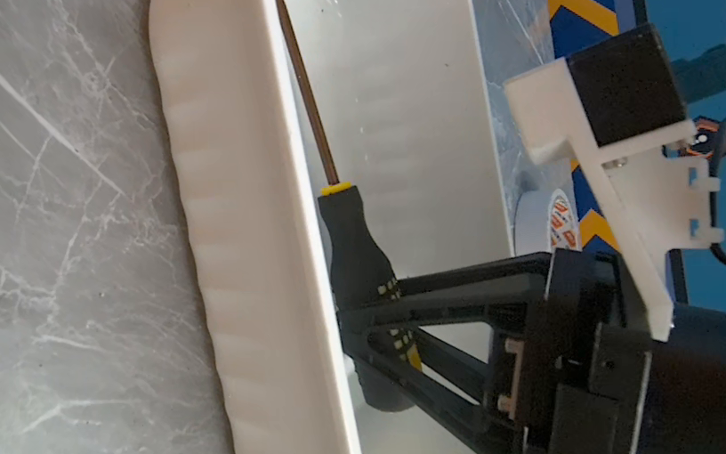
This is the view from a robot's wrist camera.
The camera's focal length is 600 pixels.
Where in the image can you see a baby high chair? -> Not visible
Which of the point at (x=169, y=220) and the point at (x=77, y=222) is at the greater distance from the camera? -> point at (x=169, y=220)
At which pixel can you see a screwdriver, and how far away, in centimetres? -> (x=358, y=255), 27.5 cm
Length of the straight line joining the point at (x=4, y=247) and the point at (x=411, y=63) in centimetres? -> 22.4
